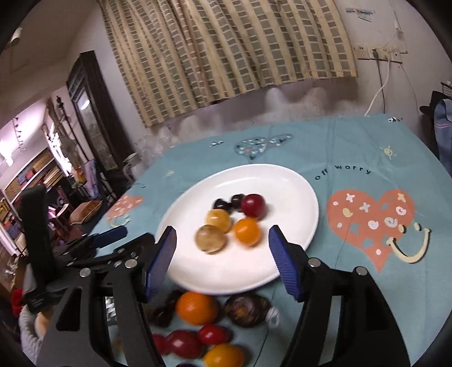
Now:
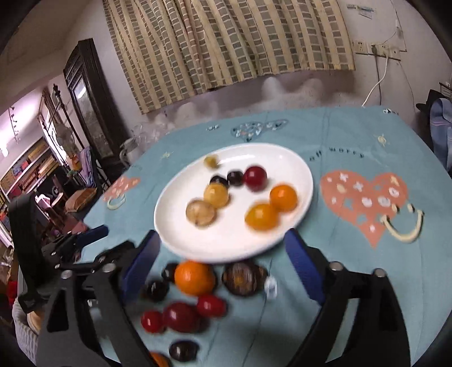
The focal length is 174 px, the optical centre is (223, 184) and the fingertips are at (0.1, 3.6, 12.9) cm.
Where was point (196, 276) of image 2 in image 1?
[199, 308]
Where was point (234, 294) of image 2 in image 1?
[237, 324]
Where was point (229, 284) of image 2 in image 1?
[232, 314]
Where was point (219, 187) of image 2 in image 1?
[221, 211]
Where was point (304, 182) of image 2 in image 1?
[309, 207]
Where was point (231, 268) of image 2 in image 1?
[234, 299]
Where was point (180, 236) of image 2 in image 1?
[184, 264]
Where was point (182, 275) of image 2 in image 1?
[185, 305]
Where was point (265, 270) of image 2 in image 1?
[267, 301]
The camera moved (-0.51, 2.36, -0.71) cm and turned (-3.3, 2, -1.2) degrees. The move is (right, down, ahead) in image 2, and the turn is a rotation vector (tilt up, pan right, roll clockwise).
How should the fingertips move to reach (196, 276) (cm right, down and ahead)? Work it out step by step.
In image 1: (199, 308)
Lens distortion: too large to triangulate
Depth ≈ 15.7 cm
Right of the camera ≈ -2.8 cm
Down from the camera ≈ 9.4 cm
Offset = (right, down, depth) - fingertips = (-2.8, 9.4, 15.7) - (0.1, 3.6, 12.9) = (-2.9, 5.8, 2.8) cm
Is that point where the fingertips would close? no
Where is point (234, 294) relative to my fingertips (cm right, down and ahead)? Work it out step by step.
In image 1: (237, 324)
Lens distortion: too large to triangulate
Depth ≈ 15.1 cm
Right of the camera ≈ 1.1 cm
Down from the camera ≈ 11.1 cm
Offset = (right, down, depth) - fingertips = (1.1, 11.1, 15.1) - (0.1, 3.6, 12.9) = (1.0, 7.5, 2.2) cm
Is that point where the fingertips would close? no
